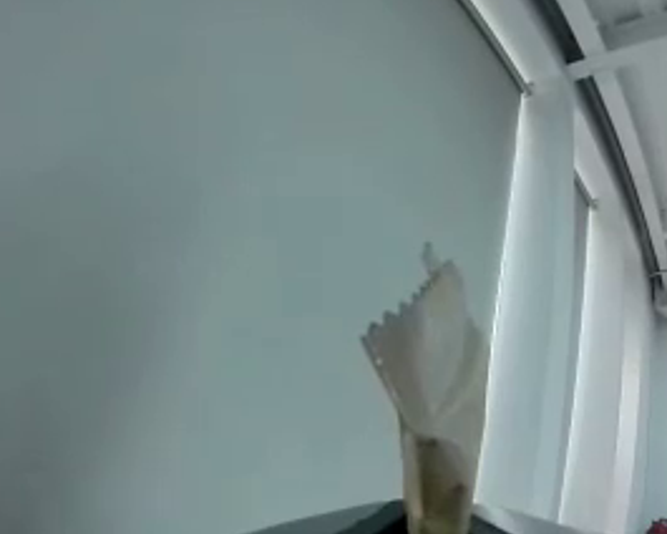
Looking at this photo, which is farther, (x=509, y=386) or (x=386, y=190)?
(x=509, y=386)

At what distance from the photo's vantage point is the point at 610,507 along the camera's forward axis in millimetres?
1823

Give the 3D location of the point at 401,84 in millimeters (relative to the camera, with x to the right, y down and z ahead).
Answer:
(172, -512, 1011)

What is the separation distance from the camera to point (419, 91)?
41.72 inches

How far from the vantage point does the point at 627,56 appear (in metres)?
1.331

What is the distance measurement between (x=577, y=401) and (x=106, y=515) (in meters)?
2.226

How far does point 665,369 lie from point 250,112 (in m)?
4.412

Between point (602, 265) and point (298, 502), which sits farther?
point (602, 265)

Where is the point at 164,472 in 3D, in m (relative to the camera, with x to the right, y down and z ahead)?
(-0.273, 0.305, 0.532)

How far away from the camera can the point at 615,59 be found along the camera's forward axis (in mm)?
1375

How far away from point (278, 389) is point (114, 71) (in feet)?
1.958

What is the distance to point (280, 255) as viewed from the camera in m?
0.723

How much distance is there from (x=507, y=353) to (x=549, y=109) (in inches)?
44.48

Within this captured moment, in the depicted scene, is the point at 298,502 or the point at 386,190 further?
the point at 386,190

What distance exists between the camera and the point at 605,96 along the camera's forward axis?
157.1 cm

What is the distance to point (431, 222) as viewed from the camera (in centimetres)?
102.7

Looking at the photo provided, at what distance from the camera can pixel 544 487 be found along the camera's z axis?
963 millimetres

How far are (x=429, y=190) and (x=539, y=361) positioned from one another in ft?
2.131

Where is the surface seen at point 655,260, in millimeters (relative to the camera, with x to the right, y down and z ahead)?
(2914, -142, 2708)

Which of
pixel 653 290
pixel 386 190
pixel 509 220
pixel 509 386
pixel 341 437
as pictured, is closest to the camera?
pixel 341 437

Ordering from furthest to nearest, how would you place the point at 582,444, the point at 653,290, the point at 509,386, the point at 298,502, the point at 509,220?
1. the point at 653,290
2. the point at 582,444
3. the point at 509,220
4. the point at 509,386
5. the point at 298,502

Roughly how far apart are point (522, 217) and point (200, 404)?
1.254 metres

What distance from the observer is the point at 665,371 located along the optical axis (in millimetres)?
2903
